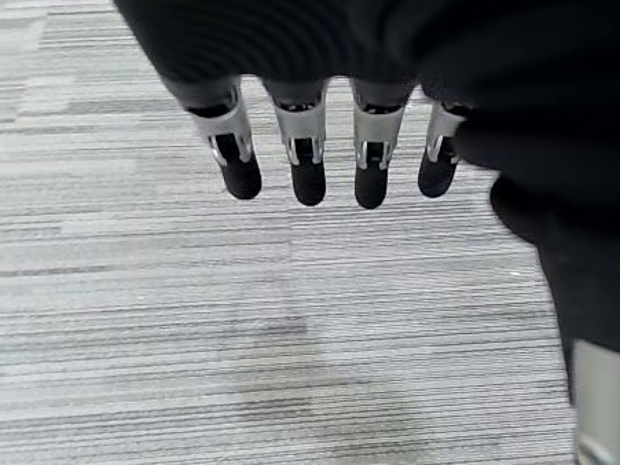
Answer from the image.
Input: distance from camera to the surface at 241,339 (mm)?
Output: about 614 mm
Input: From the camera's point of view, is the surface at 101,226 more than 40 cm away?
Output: yep
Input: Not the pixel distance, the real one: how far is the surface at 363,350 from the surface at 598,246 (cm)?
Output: about 57.4 cm
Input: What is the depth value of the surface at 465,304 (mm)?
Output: about 631 mm
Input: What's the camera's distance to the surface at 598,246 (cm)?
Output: about 4.9 cm
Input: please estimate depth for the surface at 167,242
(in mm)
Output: about 709 mm
